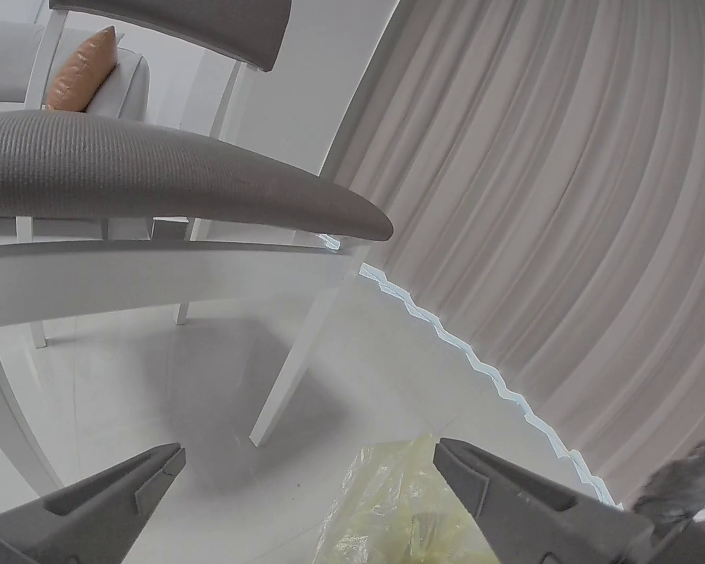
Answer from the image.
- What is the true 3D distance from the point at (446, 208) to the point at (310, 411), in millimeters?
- 1300 mm.
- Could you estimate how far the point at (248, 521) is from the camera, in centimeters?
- 30.2 cm.
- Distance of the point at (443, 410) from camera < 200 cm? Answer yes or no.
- Yes.
